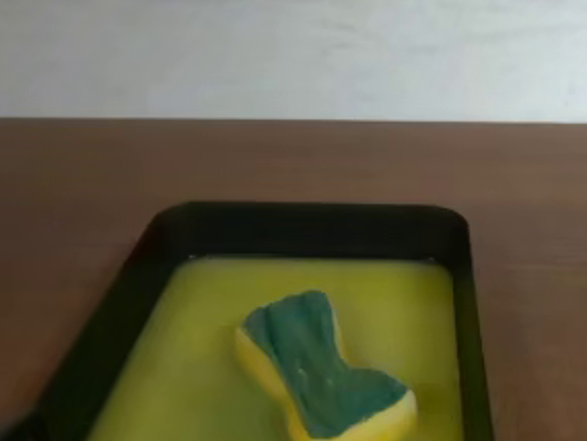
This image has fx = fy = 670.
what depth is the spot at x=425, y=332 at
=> ~14 in
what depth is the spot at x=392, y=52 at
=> ~23 in
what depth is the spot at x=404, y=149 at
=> ~22 in
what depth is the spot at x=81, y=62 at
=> ~26 in
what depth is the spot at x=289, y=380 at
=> ~12 in
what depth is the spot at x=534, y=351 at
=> ~14 in
